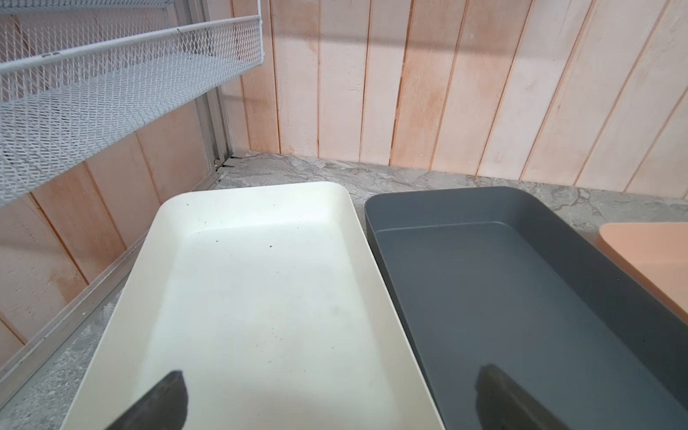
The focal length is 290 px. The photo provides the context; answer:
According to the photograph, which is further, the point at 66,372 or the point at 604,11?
the point at 604,11

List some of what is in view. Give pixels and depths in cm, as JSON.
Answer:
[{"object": "white tray", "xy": [265, 282], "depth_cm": 26.0}]

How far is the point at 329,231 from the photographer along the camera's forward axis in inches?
12.45

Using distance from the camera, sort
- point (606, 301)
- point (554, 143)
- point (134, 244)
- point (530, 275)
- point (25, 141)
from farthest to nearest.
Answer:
point (554, 143), point (134, 244), point (530, 275), point (606, 301), point (25, 141)

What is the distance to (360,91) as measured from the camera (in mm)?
441

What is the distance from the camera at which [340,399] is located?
0.188 metres

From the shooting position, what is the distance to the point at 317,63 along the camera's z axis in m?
0.429

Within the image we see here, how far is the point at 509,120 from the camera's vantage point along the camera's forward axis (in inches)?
17.02

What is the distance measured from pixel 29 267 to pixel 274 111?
0.344 m

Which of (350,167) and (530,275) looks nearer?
(530,275)

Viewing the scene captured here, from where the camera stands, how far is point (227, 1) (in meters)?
0.403

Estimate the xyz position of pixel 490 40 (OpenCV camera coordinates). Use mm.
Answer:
(188, -210, 389)

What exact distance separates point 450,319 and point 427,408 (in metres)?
0.098

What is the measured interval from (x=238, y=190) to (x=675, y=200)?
56.2 cm

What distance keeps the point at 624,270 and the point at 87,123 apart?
0.387 metres

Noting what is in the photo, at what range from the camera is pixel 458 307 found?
25.0 cm

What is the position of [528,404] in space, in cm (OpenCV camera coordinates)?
(4.6, 4.4, 7.5)

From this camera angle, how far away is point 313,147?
49.5 centimetres
